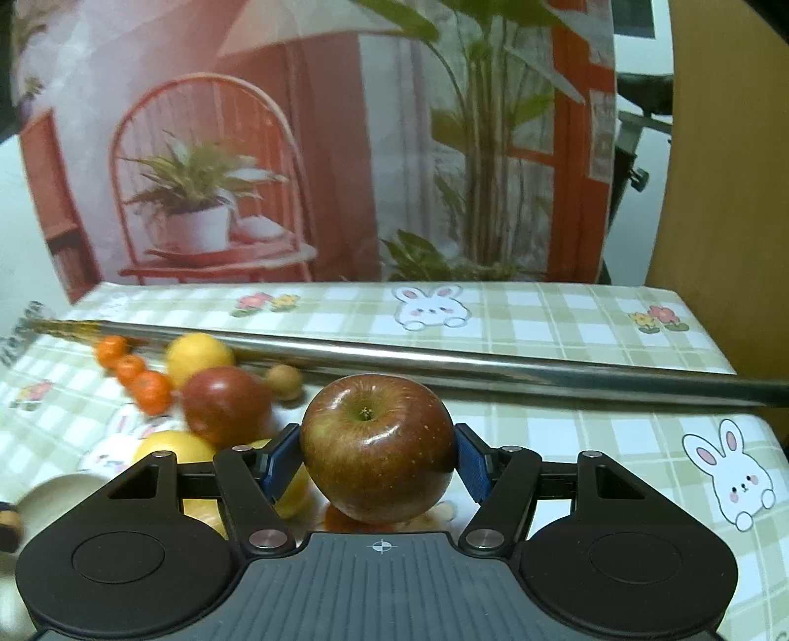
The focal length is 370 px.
- Which is the more faraway one, the yellow-green fruit at pixel (x=196, y=352) or the dark red apple at pixel (x=379, y=448)?
- The yellow-green fruit.
- the dark red apple at pixel (x=379, y=448) how wide
Use cm. A rough figure will do. Don't use digits.
- Five centimetres.
- What's the z-distance of the orange at pixel (x=152, y=390) from the camera? Use cm. A rough figure will do. Don't use digits.
- Twenty-five centimetres.
- How far is it from the orange at pixel (x=152, y=390) over to the dark red apple at pixel (x=379, y=448)? Use cm. A rough figure will do. Don't use digits.
- Twenty-three centimetres.
